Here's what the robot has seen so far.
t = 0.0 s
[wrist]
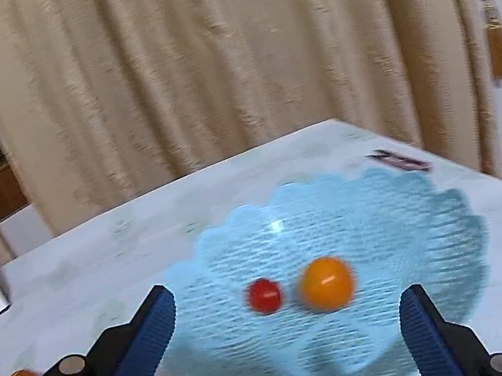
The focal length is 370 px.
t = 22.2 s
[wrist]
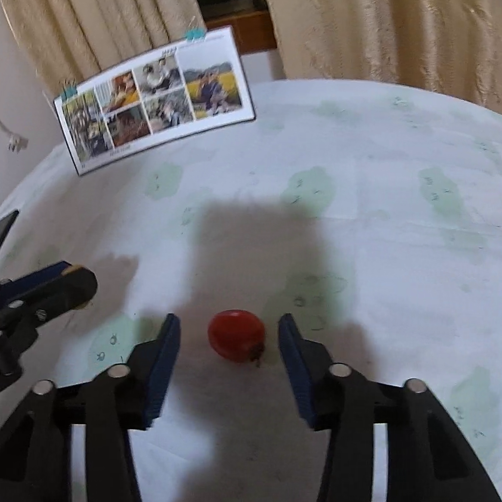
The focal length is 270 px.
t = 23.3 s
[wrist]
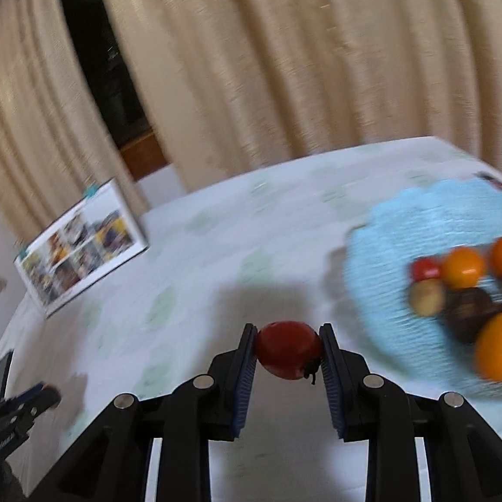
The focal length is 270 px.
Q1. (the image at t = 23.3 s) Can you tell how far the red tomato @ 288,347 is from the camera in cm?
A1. Approx. 10.4 cm

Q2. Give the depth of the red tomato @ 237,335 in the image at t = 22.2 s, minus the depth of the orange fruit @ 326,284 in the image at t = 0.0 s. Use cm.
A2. -12.0 cm

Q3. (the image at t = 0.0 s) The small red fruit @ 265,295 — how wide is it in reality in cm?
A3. Approx. 2.7 cm

